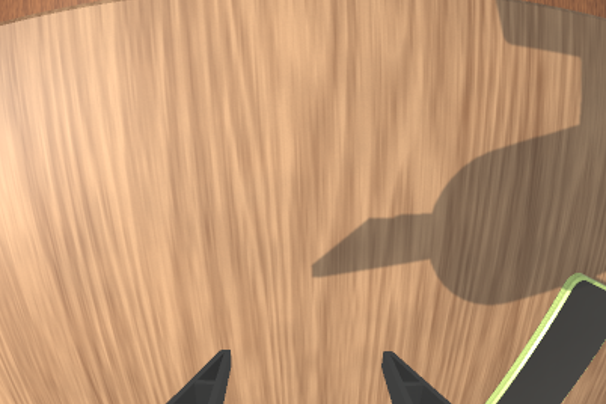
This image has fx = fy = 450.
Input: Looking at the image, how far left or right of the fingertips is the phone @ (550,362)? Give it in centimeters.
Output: Estimate: 17.2 centimeters right.
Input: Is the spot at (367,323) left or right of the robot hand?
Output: Hmm, right.
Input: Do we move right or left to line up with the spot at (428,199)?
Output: That's right.
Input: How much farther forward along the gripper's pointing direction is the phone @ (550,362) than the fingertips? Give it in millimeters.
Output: Something like 96 millimeters.
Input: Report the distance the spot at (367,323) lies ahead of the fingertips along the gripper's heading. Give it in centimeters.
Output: About 7.7 centimeters.
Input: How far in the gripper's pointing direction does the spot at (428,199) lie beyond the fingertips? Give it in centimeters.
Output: 7.1 centimeters along the approach axis.
